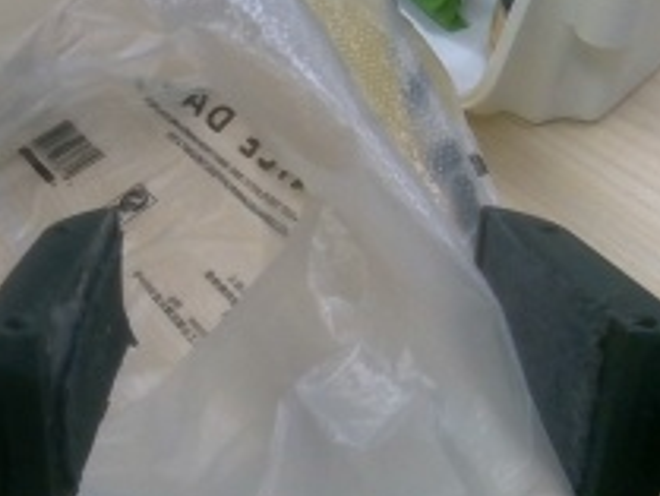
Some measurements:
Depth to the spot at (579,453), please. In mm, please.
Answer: 81 millimetres
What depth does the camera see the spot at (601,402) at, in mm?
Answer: 78 millimetres
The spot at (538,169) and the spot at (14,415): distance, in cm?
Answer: 23.9 centimetres
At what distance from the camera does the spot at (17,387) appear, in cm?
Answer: 6.7 centimetres
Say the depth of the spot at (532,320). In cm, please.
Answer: 9.2 centimetres
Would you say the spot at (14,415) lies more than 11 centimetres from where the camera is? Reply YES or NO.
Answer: NO
